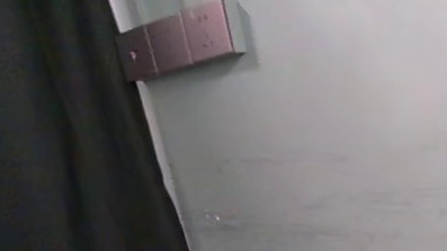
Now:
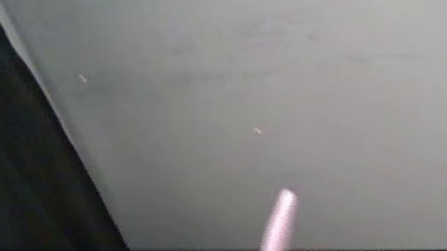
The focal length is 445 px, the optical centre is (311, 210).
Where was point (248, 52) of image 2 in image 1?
[377, 217]
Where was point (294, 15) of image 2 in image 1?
[427, 190]
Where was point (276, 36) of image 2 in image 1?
[407, 206]
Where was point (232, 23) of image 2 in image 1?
[365, 190]
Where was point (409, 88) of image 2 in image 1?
out of view
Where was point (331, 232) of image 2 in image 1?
out of view
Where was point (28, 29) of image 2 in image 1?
[180, 173]
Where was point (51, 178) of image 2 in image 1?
out of view
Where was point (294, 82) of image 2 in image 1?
[419, 249]
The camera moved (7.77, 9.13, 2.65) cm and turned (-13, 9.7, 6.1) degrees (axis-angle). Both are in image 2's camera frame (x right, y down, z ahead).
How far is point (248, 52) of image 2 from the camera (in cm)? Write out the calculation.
Same point in image 1: (377, 217)
Lens distortion: small
Corrected for the turn = (377, 217) rotated by (13, -9.7, -6.1) degrees = (297, 112)
Disparity in y = 112 − 52 = 60 px
Pixels from centre = 112 − 210 = -98 px
Depth = (focal length × move down − pixels from centre × move ahead) ÷ disparity = (445 × 9.13 − (-98) × 2.65) ÷ 60 = (4062.85 − (-259.7)) ÷ 60 = 4322.55 ÷ 60 = 72.0 cm
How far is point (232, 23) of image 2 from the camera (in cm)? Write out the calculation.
Same point in image 1: (365, 190)
Lens distortion: small
Corrected for the turn = (365, 190) rotated by (13, -9.7, -6.1) degrees = (282, 85)
Disparity in y = 85 − 23 = 62 px
Pixels from centre = 85 − 210 = -125 px
Depth = (focal length × move down − pixels from centre × move ahead) ÷ disparity = (445 × 9.13 − (-125) × 2.65) ÷ 62 = (4062.85 − (-331.25)) ÷ 62 = 4394.1 ÷ 62 = 70.9 cm
